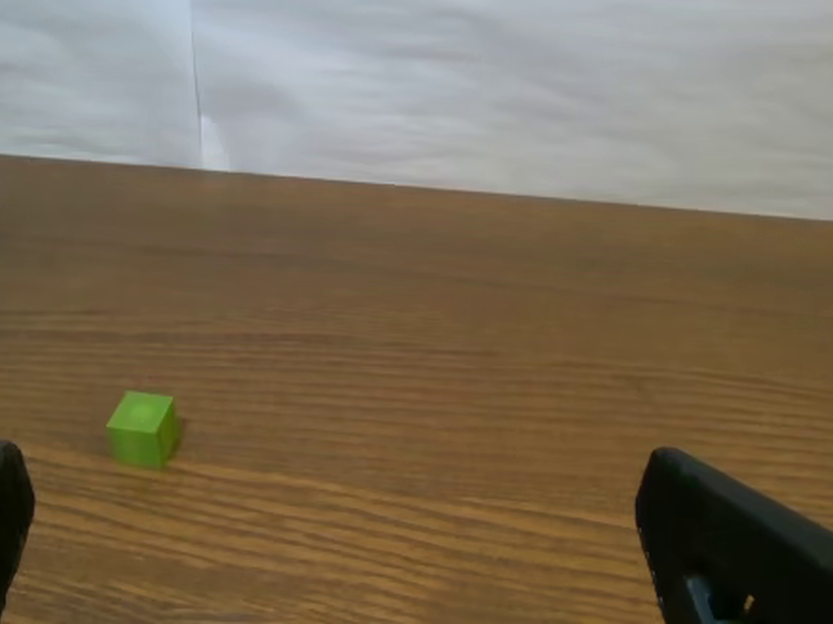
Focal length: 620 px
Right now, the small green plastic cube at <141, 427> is 22.7 centimetres from the gripper tips.
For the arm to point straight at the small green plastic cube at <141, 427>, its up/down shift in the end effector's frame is 13.0 centimetres down.
